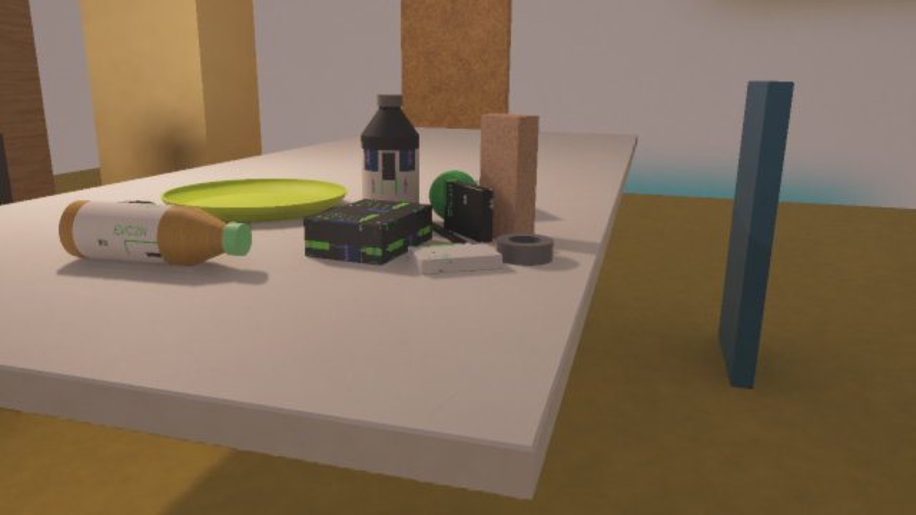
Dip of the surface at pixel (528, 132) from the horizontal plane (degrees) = 90
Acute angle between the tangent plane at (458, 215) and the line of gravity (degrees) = 0
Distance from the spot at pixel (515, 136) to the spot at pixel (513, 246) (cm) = 13.1
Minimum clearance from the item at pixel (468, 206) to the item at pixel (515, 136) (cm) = 0.5
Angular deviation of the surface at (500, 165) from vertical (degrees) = 0
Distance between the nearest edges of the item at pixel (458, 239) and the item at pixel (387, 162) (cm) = 1.3
